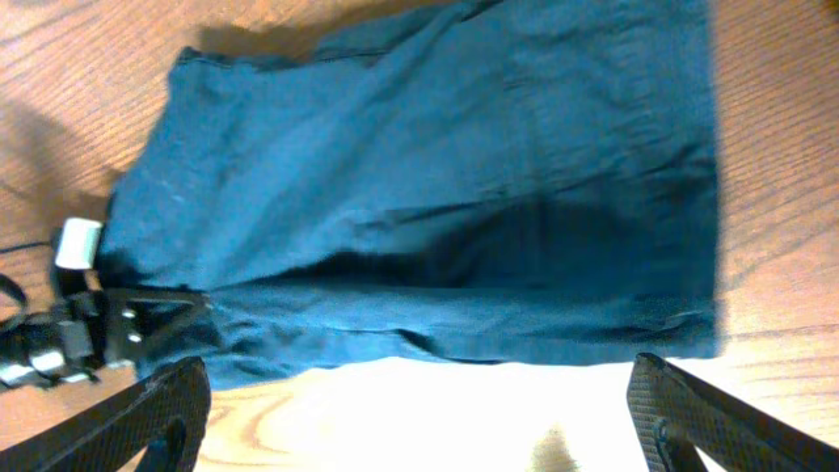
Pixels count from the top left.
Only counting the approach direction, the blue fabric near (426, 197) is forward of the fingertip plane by 224mm.
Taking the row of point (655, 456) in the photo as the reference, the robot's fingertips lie above it.
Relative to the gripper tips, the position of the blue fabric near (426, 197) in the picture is higher.
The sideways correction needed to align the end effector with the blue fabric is 7mm right.
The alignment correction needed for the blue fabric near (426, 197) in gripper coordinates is 7mm right and 35mm down.
